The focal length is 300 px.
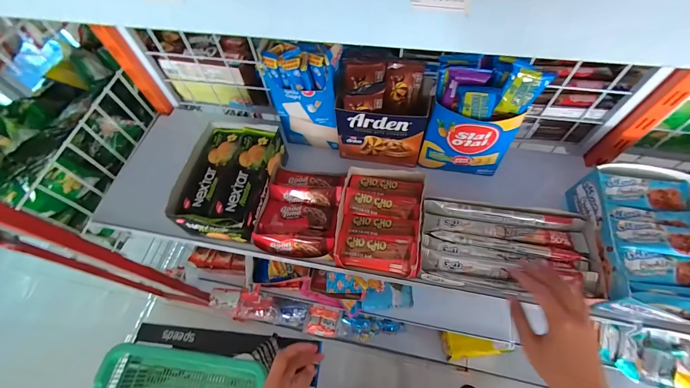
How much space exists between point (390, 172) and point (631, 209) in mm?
340

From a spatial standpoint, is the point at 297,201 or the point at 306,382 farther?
the point at 297,201

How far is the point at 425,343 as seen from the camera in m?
1.07

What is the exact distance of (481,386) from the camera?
106.0 cm

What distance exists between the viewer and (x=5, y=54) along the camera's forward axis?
412 millimetres

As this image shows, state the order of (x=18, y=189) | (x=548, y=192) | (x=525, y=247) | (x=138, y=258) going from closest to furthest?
1. (x=525, y=247)
2. (x=18, y=189)
3. (x=548, y=192)
4. (x=138, y=258)

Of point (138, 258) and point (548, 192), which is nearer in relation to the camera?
point (548, 192)

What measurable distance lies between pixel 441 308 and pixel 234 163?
58.9cm

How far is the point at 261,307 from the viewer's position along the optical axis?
0.97m

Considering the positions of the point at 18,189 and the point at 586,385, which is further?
the point at 18,189

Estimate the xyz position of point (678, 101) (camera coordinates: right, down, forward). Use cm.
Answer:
(45.3, -12.5, 41.0)

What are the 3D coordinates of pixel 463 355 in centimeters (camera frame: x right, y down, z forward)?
(38.8, 53.0, 99.1)

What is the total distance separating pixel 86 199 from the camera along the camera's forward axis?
1.878ft

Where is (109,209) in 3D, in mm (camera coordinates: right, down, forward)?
(-456, 29, 583)

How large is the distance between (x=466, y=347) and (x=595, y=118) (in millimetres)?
793

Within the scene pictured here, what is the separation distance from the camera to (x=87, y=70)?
2.116 feet

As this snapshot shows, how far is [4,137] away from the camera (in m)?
0.62

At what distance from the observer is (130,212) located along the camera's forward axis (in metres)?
0.63

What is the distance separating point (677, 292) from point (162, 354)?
34.60 inches

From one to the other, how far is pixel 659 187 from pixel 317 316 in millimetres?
865

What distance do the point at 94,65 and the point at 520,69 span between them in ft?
2.70

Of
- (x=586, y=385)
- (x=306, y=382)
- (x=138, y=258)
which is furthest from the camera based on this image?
(x=138, y=258)

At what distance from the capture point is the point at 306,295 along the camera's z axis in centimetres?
79.7
